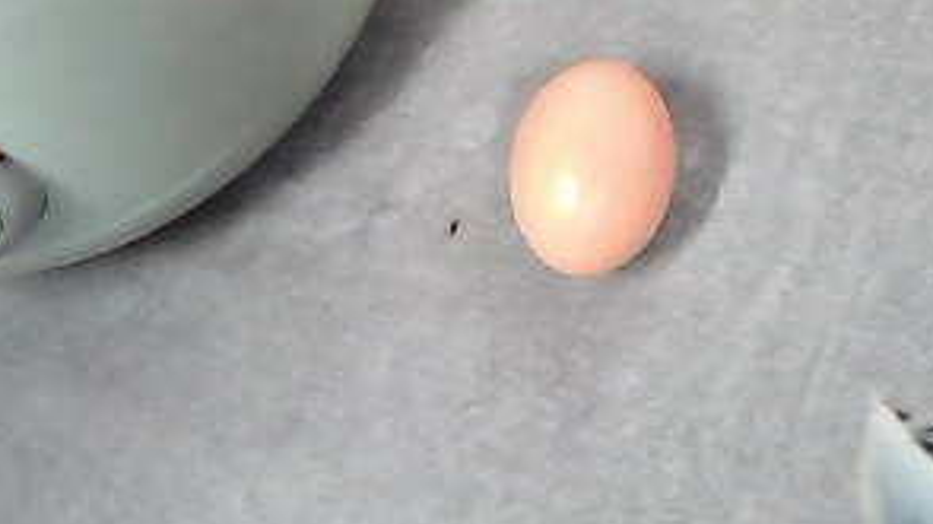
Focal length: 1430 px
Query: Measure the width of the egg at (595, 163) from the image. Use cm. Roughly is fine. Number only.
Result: 4
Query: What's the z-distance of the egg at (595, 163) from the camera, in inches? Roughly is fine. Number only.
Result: 14
